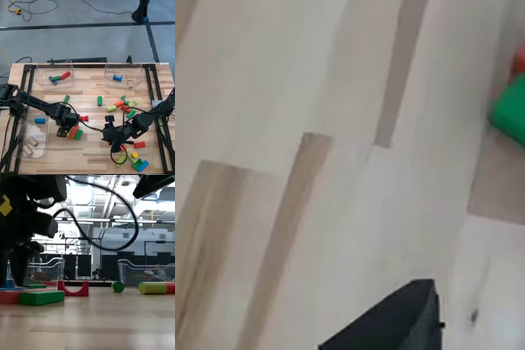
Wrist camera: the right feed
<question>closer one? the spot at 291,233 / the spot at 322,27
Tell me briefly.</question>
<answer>The spot at 291,233 is closer.</answer>
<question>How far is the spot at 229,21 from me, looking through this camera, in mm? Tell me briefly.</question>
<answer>About 325 millimetres from the camera.</answer>
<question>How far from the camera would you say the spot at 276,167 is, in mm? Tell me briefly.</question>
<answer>Roughly 287 millimetres.</answer>
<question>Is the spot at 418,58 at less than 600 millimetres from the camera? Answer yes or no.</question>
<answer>yes</answer>
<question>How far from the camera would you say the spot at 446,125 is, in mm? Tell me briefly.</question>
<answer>Depth: 289 millimetres.</answer>
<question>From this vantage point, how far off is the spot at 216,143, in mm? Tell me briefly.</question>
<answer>About 295 millimetres.</answer>
